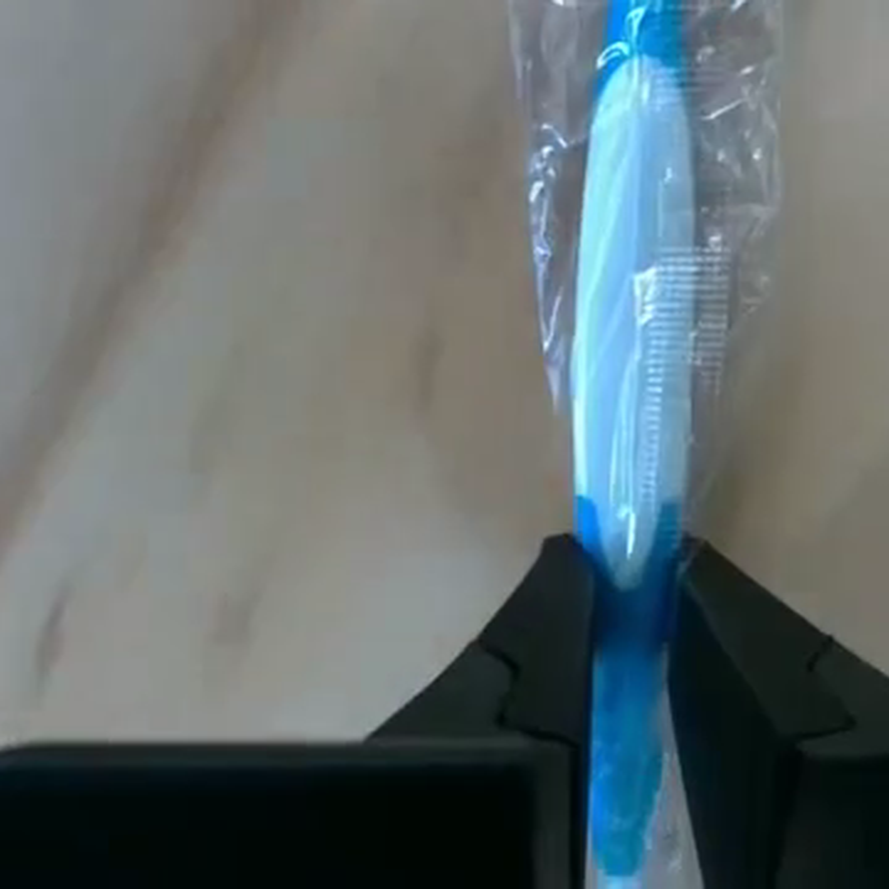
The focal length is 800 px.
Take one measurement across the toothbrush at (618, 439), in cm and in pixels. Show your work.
Real size ≈ 1.3 cm
Edge pixels: (574, 439), (688, 441)
Size in pixels = √((688 - 574)² + (441 - 439)²) = 114 px
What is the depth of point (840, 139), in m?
0.09
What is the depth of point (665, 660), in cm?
9.5
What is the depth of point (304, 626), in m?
0.11
